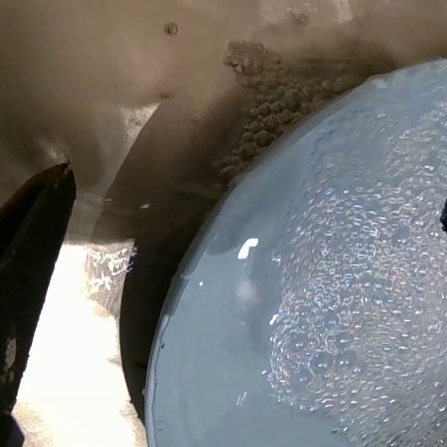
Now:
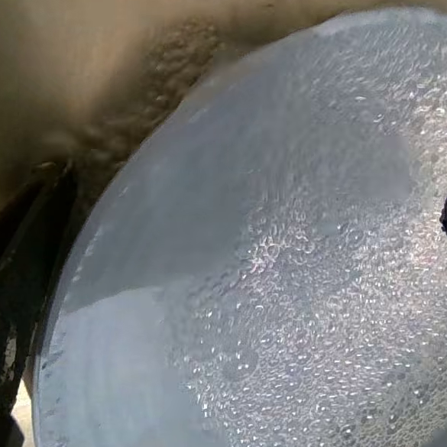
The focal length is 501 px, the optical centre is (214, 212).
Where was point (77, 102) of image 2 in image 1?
[200, 117]
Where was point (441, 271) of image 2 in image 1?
out of view
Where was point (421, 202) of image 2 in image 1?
out of view
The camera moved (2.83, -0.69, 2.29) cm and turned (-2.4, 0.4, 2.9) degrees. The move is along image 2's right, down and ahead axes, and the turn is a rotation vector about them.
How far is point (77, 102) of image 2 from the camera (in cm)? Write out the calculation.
Same point in image 1: (200, 117)
Lens distortion: small
Corrected for the turn = (200, 117) rotated by (2.4, -0.4, -2.9) degrees = (191, 96)
Shift in x = 191 - 77 = 114 px
Pixels from centre = 191 - 214 = -23 px
Depth = (focal length · move right - pixels from centre · move ahead) / shift = (501 · 2.83 - (-23) · 2.29) / 114 = (1417.83 - (-52.67)) / 114 = 1470.5 / 114 = 12.9 cm
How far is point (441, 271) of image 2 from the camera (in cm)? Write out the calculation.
Same point in image 1: out of view, so can't triangulate
Depth by eye ≈ 16.7 cm
